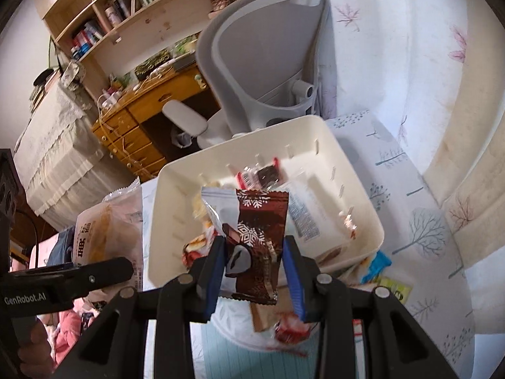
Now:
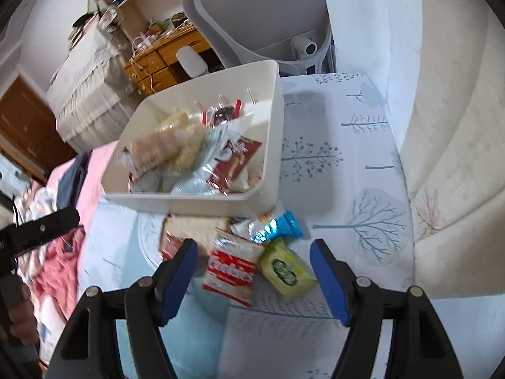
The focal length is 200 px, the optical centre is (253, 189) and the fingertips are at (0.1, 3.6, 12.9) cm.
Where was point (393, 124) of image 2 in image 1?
[413, 154]
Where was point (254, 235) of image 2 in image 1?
[362, 278]
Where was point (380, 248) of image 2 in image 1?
[436, 247]
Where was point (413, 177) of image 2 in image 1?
[444, 191]
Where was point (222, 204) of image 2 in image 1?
[344, 265]
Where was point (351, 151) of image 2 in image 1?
[392, 185]
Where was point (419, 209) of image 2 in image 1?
[454, 212]
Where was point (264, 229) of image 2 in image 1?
[368, 270]
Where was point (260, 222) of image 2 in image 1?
[362, 266]
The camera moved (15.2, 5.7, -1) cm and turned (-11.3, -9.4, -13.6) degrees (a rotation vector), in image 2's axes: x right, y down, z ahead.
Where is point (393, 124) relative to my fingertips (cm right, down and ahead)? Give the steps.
Same point in image 1: (413, 154)
Lens distortion: too large to triangulate
Depth by eye ≈ 23.4 cm
Right of the camera ≈ 20.9 cm
Down from the camera ≈ -9.6 cm
From the fingertips = (right, down, depth) - fingertips = (20.9, -9.6, 23.4) - (0.1, 3.6, 12.9) = (20.8, -13.2, 10.5) cm
Between the fingers? no
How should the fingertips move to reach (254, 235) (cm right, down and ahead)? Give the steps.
Same point in image 1: (362, 278)
Lens distortion: too large to triangulate
Depth by eye ≈ 22.7 cm
Right of the camera ≈ 0.1 cm
Down from the camera ≈ 5.4 cm
From the fingertips = (right, down, depth) - fingertips = (0.1, 5.4, 22.7) - (0.1, 3.6, 12.9) = (0.0, 1.8, 9.8) cm
Between the fingers? no
